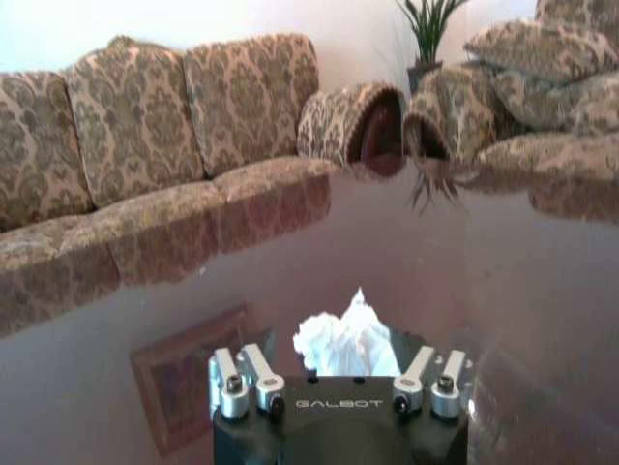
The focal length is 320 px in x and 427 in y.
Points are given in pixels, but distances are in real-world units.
Q: Between the spot at [105, 186] and the spot at [18, 170], what's the distance? Roughly is fine. Say it as you would aloud.
A: Thirty-two centimetres
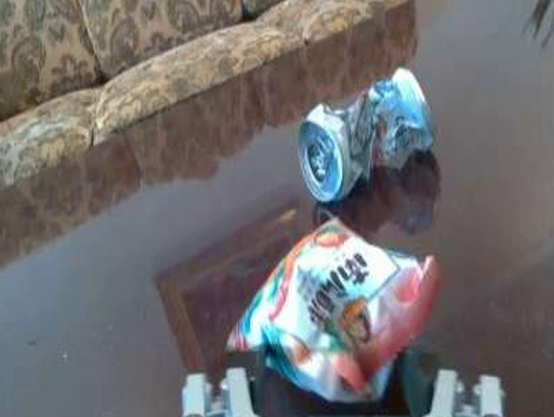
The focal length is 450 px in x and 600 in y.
Q: Between the spot at [95, 216] and the crushed can at [364, 132], what's the distance? Roughly is fine. Say it as you would aloud.
A: Thirty-one centimetres
